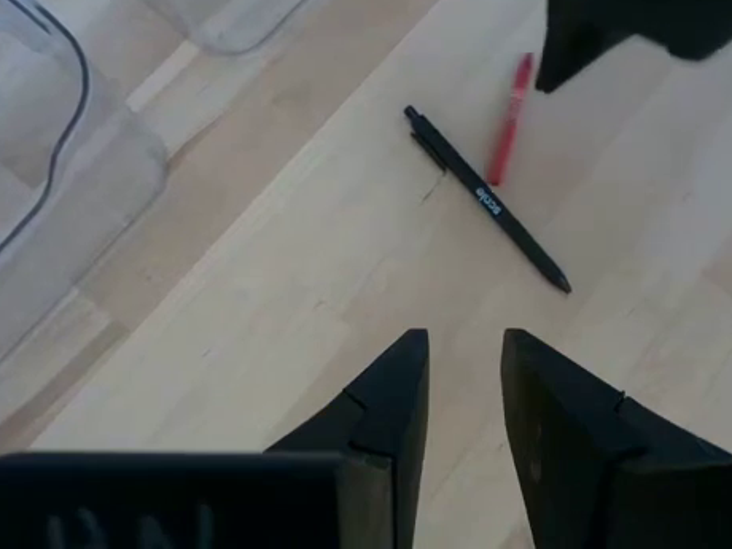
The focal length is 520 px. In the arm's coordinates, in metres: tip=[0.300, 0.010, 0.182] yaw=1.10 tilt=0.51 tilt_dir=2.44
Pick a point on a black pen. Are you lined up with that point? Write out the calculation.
Black pen: at (441, 151)
Where the gripper would land: (396, 349)
Offset right in the image ~ 0.026 m
Offset up in the image ~ 0.116 m
Image right, in the arm's axes = (cos(yaw), sin(yaw)) = (cos(1.10), sin(1.10)) = (0.454, 0.891)
Image up, in the arm's axes = (-sin(yaw), cos(yaw)) = (-0.891, 0.454)
Move = offset right * image right + offset up * image up = 0.026 * (0.454, 0.891) + 0.116 * (-0.891, 0.454) = (-0.092, 0.076) m
Goal = tip + move = (0.300, 0.010) + (-0.092, 0.076) = (0.208, 0.086) m
Distance to move = sqrt((-0.092)**2 + 0.076**2) = 0.119 m
Lined up (within 0.02 m)? 0.119 >= 0.02, so no
